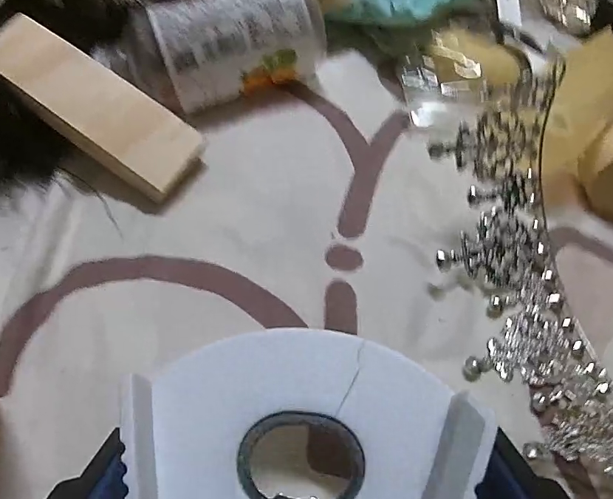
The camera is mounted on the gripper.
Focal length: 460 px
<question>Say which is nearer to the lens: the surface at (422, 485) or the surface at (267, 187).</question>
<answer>The surface at (422, 485)</answer>
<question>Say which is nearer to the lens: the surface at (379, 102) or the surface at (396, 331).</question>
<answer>The surface at (396, 331)</answer>
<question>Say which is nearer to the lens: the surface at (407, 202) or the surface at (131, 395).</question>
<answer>The surface at (131, 395)</answer>
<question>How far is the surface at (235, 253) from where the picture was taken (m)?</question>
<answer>0.125 meters</answer>
